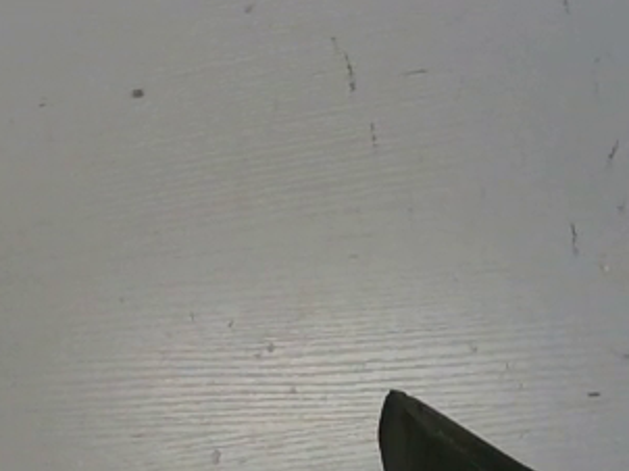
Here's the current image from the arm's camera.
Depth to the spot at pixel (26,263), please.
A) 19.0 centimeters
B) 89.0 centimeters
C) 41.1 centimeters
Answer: C)
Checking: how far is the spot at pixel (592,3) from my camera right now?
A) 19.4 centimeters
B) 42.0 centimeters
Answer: B)
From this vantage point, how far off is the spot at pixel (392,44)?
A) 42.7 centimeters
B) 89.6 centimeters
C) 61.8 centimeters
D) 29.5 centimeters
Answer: A)
